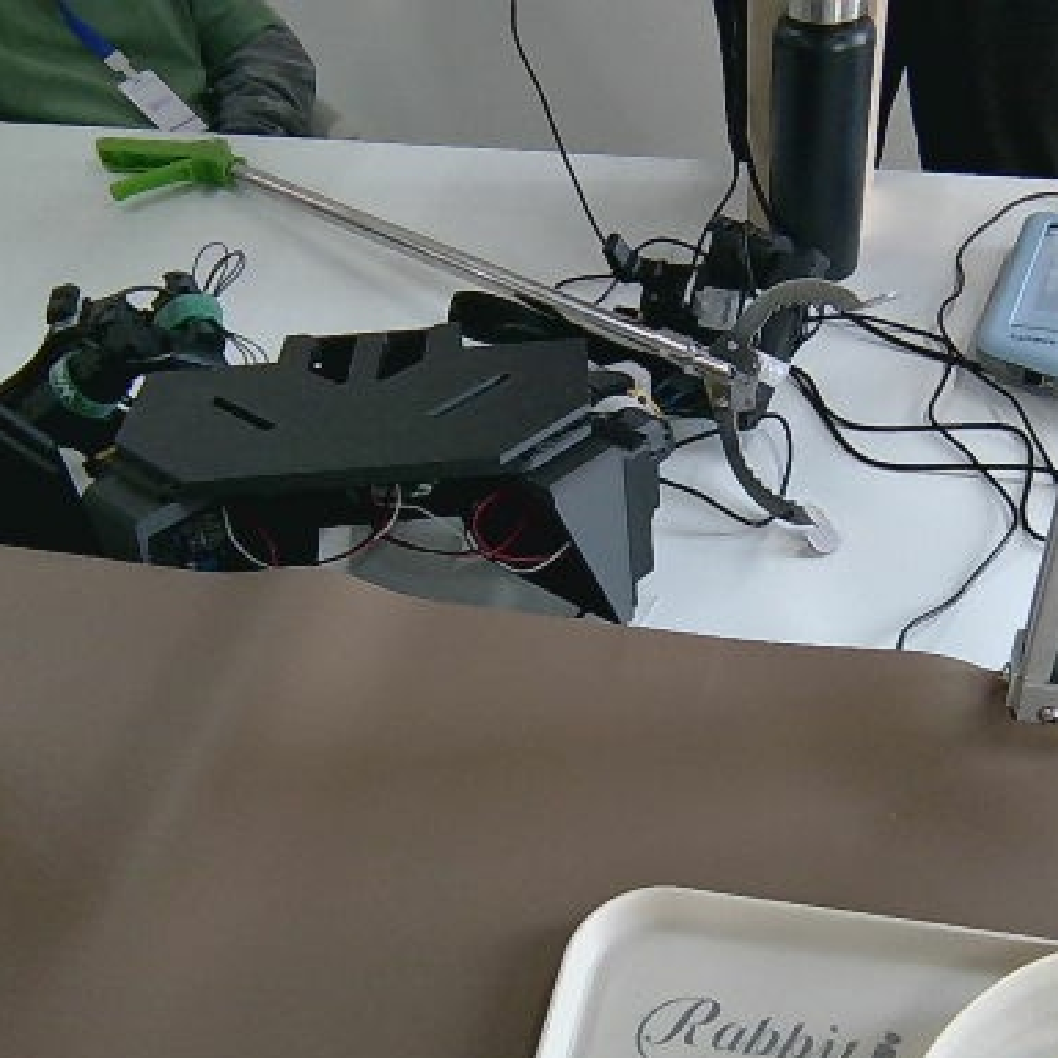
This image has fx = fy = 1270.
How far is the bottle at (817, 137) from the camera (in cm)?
91.3
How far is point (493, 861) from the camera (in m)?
0.48
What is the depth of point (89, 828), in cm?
50.4
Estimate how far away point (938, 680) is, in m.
0.54
